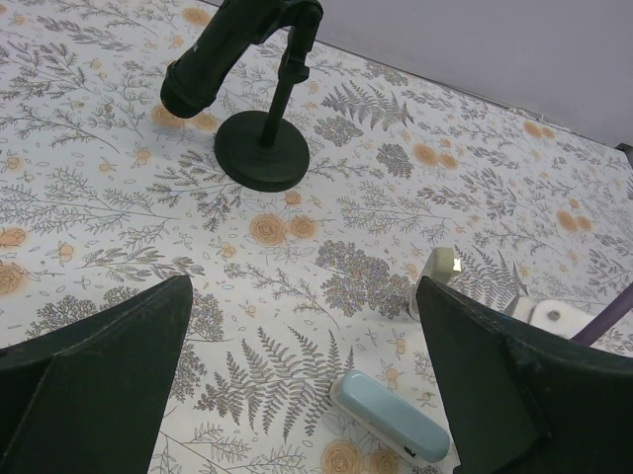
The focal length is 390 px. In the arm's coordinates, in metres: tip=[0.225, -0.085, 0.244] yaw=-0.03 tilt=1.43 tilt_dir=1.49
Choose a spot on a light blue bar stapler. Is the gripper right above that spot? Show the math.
Light blue bar stapler: at (416, 438)
Where the gripper would land: (212, 389)
Error right in the picture ≈ 0.163 m
Error up in the picture ≈ -0.036 m
Picture right, in the arm's axes = (cos(yaw), sin(yaw)) = (cos(-0.03), sin(-0.03)) = (1.000, -0.030)
Picture up, in the arm's axes = (-sin(yaw), cos(yaw)) = (0.030, 1.000)
Move = error right × picture right + error up × picture up = 0.163 × (1.000, -0.030) + (-0.036) × (0.030, 1.000) = (0.162, -0.041) m
New position = tip + move = (0.225, -0.085) + (0.162, -0.041) = (0.387, -0.126) m
Length of the move = √(0.162² + (-0.041)²) = 0.167 m
Lined up (within 0.02 m)? 0.167 ≥ 0.02, so no
